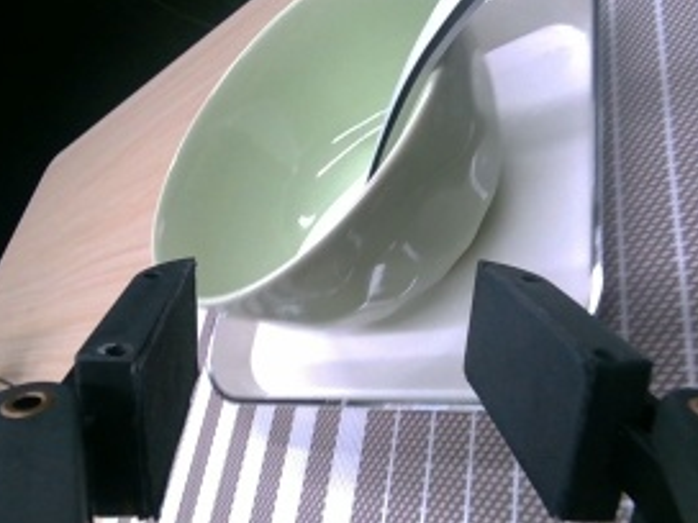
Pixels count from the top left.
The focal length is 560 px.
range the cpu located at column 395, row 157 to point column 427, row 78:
Cpu not visible.
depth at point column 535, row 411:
8.2 cm.
